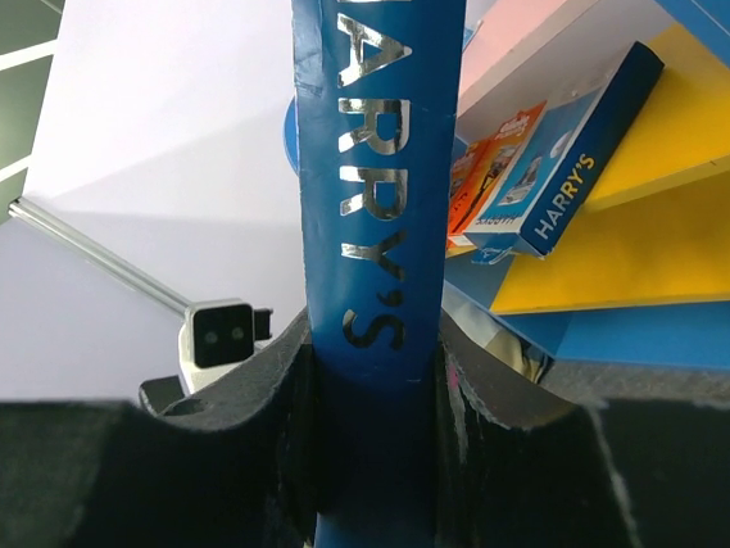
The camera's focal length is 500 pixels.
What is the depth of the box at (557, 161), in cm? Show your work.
True size: about 20.8 cm
Opposite edges: (494, 262), (633, 44)
Apparent size = sqrt((633 - 494)^2 + (262 - 44)^2) = 259 px
Distance from the camera = focal length * true size / apparent size = 500 * 20.8 / 259 = 40.2 cm
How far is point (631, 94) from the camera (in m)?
0.398
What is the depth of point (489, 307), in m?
0.730
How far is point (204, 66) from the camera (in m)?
0.790
